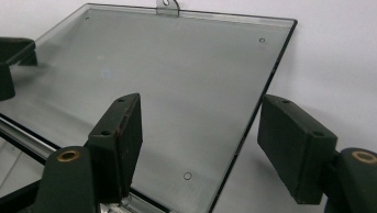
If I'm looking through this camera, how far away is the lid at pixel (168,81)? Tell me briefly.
The camera sees the lid at pixel (168,81) at a depth of 15.5cm.
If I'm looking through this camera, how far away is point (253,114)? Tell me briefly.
The camera sees point (253,114) at a depth of 12.9cm.
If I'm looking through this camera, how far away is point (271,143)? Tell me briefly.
The camera sees point (271,143) at a depth of 9.0cm.
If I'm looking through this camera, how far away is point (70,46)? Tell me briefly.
The camera sees point (70,46) at a depth of 20.5cm.
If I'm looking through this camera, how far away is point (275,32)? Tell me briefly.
The camera sees point (275,32) at a depth of 14.4cm.
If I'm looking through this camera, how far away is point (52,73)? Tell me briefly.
The camera sees point (52,73) at a depth of 19.9cm.
